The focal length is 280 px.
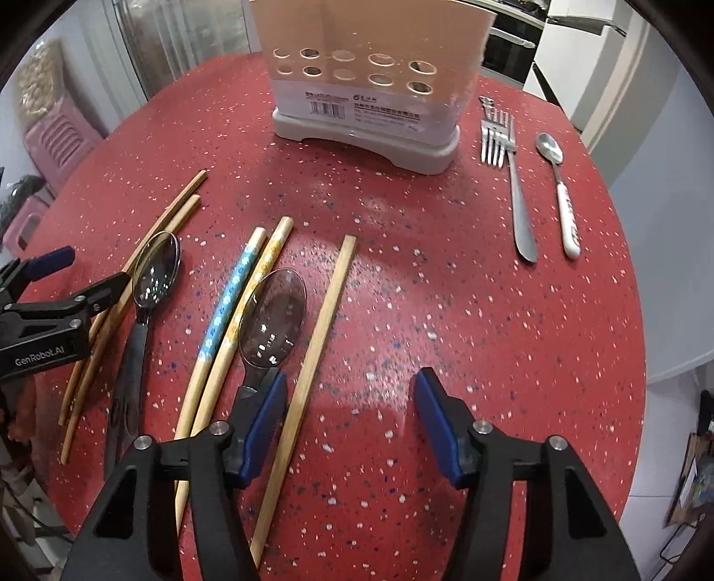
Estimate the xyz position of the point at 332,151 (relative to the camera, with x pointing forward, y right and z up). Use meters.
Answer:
(0.190, -0.014, 0.120)

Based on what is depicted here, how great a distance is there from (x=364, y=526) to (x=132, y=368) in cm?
14.7

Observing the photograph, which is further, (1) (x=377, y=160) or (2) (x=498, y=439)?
(1) (x=377, y=160)

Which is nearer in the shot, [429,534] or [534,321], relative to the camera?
[429,534]

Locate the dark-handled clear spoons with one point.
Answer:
(272, 317)

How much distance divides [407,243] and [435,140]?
7.9 centimetres

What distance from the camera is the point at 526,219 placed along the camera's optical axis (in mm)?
163

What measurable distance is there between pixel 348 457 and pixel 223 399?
6.6 centimetres

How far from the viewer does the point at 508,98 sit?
0.27 meters

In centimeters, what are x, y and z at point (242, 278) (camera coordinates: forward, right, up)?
(14.0, -5.8, 1.5)

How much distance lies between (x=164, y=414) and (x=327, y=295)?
11.1cm

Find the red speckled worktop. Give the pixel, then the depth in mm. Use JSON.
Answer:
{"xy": [446, 313], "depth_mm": 137}

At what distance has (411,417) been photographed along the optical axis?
0.12 metres

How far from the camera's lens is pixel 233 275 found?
138 millimetres

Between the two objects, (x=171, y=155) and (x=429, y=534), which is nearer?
(x=429, y=534)

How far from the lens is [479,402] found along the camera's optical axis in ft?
0.39

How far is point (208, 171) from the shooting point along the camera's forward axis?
0.19 meters

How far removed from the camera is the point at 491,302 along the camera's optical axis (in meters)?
0.14

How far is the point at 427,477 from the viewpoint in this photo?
0.11 meters
